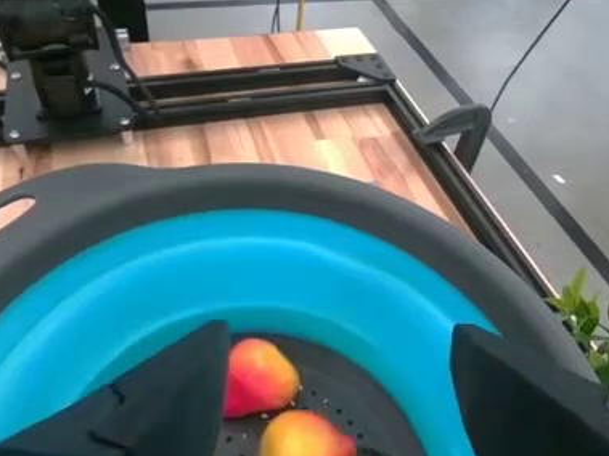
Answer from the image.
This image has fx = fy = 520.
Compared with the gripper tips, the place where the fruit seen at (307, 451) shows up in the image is lower.
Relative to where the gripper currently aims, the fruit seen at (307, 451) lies 1 centimeter left and 7 centimeters down.
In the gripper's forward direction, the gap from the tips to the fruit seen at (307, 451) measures 5 centimeters.
